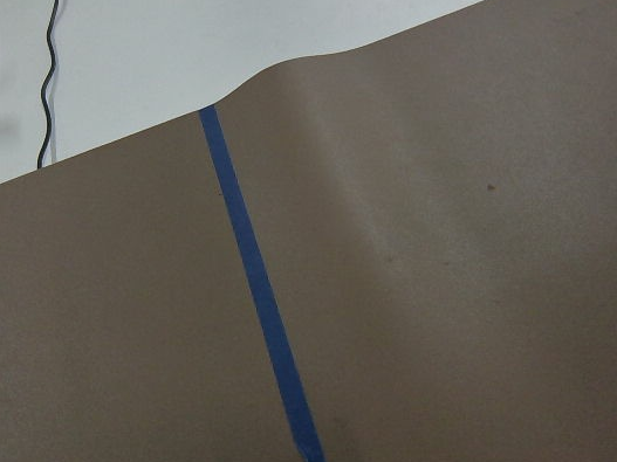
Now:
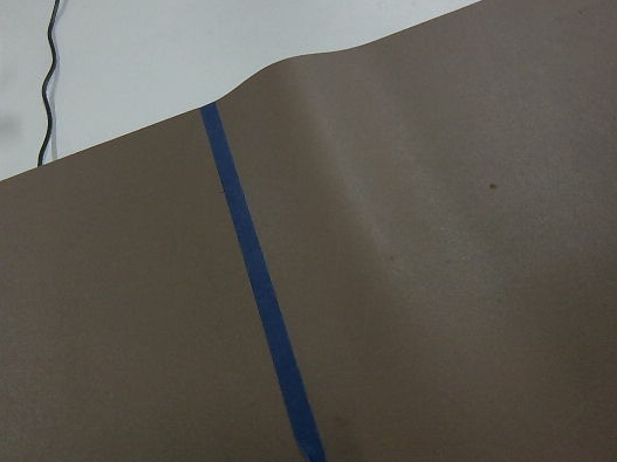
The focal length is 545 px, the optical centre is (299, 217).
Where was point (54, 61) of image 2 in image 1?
[53, 63]
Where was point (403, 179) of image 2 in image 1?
[401, 181]
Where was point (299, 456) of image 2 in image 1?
[298, 458]
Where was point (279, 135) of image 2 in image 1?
[277, 137]
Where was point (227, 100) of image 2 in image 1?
[226, 102]
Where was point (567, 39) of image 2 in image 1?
[564, 40]
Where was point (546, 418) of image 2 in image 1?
[544, 419]
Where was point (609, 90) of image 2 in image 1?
[606, 91]
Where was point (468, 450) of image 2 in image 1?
[467, 451]
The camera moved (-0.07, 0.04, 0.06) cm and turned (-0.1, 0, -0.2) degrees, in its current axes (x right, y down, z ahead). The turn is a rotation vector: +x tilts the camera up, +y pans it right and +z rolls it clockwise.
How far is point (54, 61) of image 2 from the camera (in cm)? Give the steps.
In image 1: (53, 63)
Lens distortion: small
With the camera's turn undone = (53, 63) rotated by (0.1, 0, 0.2) degrees = (53, 61)
Parallax in x = 53 - 54 = -1 px, too small to triangulate
Estimated depth ≈ 52.9 cm
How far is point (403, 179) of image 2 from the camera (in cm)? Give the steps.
In image 1: (401, 181)
Lens distortion: small
With the camera's turn undone = (401, 181) rotated by (0.1, 0, 0.2) degrees = (401, 180)
Parallax in x = 401 - 403 = -2 px, too small to triangulate
Estimated depth ≈ 27.4 cm
